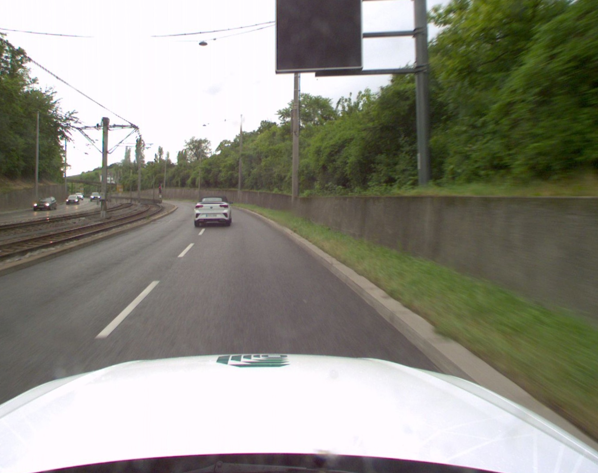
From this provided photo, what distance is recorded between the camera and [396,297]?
5903 mm

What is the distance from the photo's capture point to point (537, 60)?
720cm

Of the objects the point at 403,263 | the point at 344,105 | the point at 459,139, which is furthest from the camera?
the point at 344,105

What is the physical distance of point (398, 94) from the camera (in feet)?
47.1

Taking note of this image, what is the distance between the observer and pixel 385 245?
9.05 meters

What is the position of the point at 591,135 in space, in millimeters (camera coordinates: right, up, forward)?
(4273, 1514, 6879)

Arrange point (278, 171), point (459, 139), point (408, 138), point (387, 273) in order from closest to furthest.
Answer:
point (387, 273), point (459, 139), point (408, 138), point (278, 171)

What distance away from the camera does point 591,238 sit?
4506 millimetres

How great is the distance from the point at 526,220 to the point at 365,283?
230cm

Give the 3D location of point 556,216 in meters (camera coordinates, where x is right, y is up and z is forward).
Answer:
(2.68, 0.24, 4.96)

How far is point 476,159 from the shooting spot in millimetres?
9638

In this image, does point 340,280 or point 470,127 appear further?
point 470,127

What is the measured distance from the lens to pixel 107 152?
2882 centimetres

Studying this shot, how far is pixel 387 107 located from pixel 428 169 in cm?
348

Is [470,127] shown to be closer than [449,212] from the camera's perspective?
No

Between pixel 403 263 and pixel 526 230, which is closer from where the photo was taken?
pixel 526 230

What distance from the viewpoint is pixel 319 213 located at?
58.7ft

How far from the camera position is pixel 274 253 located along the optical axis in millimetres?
10968

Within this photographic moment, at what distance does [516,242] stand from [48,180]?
74.3 m

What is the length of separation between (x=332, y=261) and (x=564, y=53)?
512cm

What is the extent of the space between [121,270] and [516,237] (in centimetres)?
682

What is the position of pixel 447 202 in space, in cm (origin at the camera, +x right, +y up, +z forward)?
(239, 59, 748)

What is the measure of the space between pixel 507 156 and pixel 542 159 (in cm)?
133
